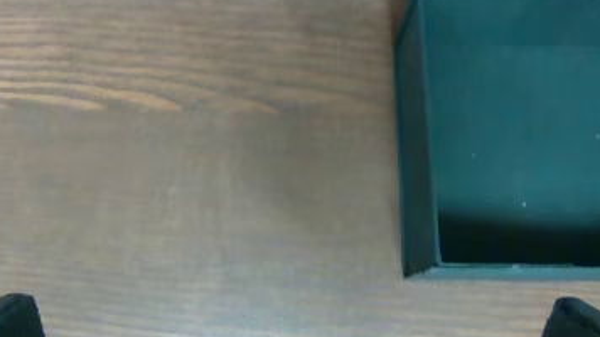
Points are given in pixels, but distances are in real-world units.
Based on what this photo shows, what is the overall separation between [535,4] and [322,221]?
0.687 feet

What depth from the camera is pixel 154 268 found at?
386 mm

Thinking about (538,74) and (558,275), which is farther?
(538,74)

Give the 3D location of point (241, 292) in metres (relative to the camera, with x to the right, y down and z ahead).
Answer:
(-0.040, 0.085, 0.382)

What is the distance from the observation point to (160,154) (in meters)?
0.407

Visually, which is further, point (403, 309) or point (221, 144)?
point (221, 144)

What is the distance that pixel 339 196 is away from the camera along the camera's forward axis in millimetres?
400

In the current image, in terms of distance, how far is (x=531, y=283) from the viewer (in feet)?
1.260

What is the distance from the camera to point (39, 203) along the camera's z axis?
0.398m

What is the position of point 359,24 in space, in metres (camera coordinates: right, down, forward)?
(0.048, -0.116, 0.435)

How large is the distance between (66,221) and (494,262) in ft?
1.001

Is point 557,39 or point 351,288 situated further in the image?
point 557,39

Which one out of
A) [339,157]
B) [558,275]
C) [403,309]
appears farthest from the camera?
[339,157]

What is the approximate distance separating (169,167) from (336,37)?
165 millimetres

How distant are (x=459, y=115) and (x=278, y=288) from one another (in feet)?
0.608

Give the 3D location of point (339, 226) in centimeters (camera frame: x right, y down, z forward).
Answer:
(2.8, 4.1, 39.4)

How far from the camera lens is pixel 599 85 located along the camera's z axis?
0.421m

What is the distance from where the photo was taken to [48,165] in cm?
40.5

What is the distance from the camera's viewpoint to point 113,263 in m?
0.387

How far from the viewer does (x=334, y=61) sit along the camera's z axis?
0.426 meters

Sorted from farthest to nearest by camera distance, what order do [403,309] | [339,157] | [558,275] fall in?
1. [339,157]
2. [403,309]
3. [558,275]

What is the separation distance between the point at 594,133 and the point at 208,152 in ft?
0.946

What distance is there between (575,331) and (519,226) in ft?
1.069
